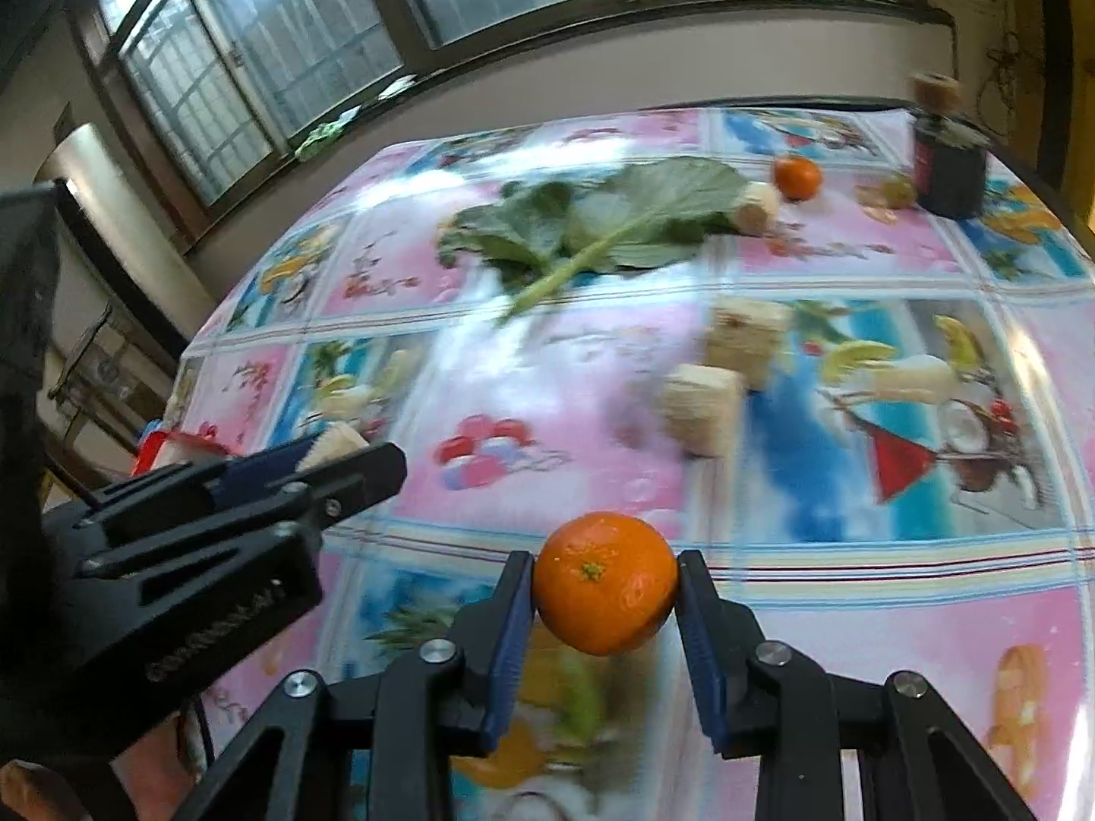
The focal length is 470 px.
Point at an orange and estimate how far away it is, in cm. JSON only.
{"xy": [605, 576], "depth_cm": 9.8}
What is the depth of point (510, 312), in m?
0.23
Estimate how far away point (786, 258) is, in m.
0.21
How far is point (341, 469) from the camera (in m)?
0.12
